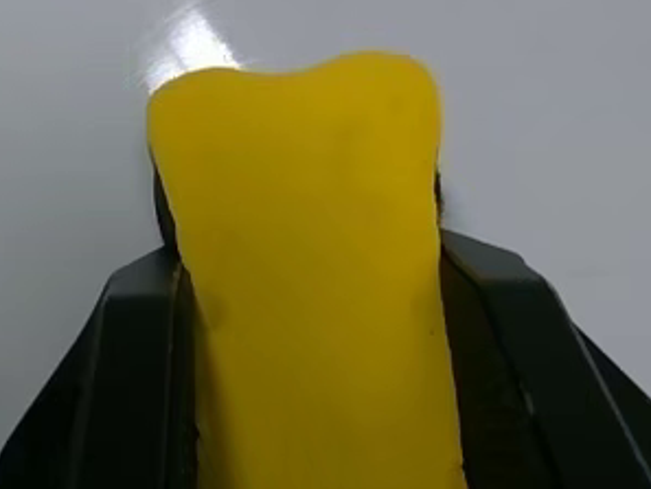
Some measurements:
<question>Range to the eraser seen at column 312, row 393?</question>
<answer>Roughly 8.9 cm from the viewpoint.</answer>
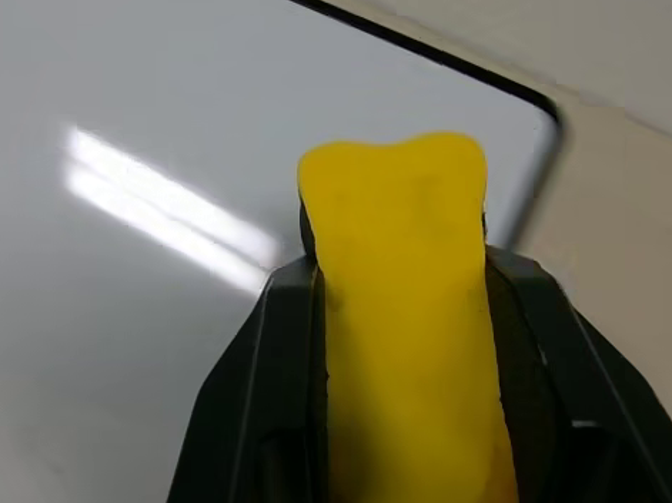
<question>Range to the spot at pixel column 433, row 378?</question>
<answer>Roughly 8.5 cm from the viewpoint.</answer>
